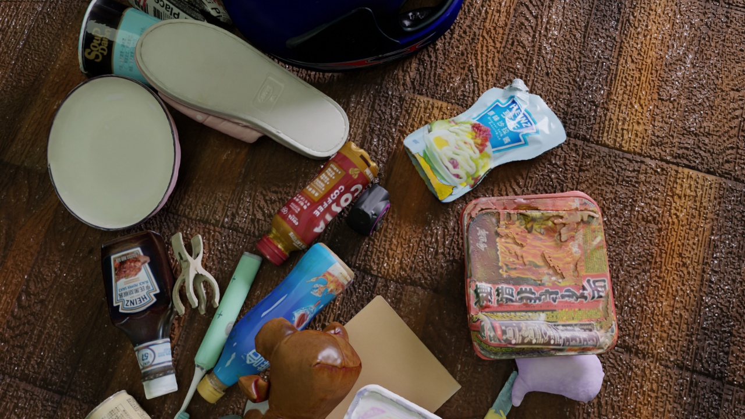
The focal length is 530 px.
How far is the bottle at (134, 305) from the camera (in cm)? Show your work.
Edges: (130, 234), (160, 396)
Physical span ≈ 19.8 cm
Span in the image = √((160 − 130)² + (396 − 234)²) = 165 px
Depth = focal length × physical span / span in the image = 530 × 19.8 / 165 = 63.6 cm
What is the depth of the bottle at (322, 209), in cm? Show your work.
Edges: (368, 153), (264, 256)
Physical span ≈ 18.2 cm
Span in the image = √((368 − 264)² + (256 − 153)²) = 146 px
Depth = focal length × physical span / span in the image = 530 × 18.2 / 146 = 66.1 cm
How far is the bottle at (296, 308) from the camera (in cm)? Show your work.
Edges: (338, 257), (201, 395)
Physical span ≈ 22.9 cm
Span in the image = √((338 − 201)² + (395 − 257)²) = 194 px
Depth = focal length × physical span / span in the image = 530 × 22.9 / 194 = 62.6 cm
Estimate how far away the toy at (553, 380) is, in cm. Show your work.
Edges: (513, 383), (603, 377)
Physical span ≈ 10.4 cm
Span in the image = √((603 − 513)² + (383 − 377)²) = 90 px
Depth = focal length × physical span / span in the image = 530 × 10.4 / 90 = 61.2 cm
